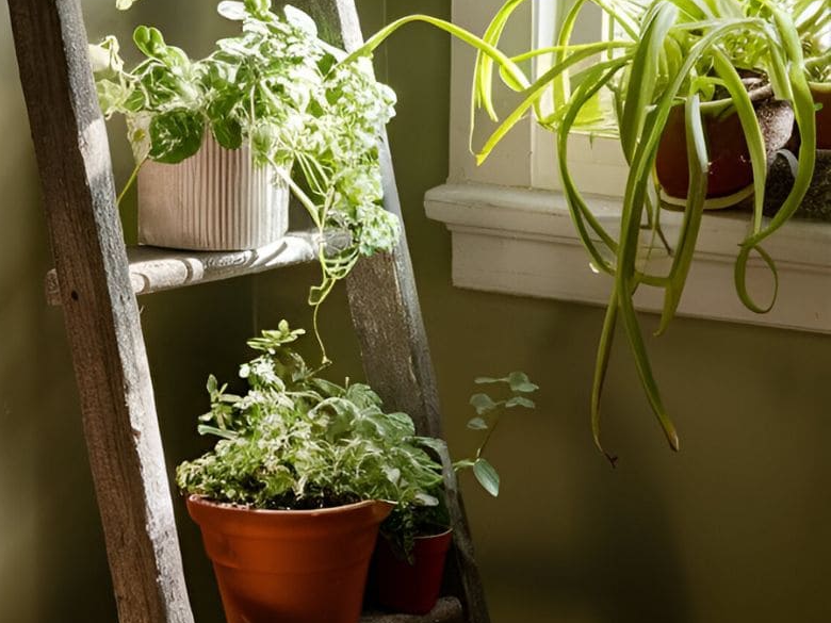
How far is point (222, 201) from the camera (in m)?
2.357
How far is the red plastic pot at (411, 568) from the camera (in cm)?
246.1
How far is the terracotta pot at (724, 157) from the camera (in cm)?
237.1
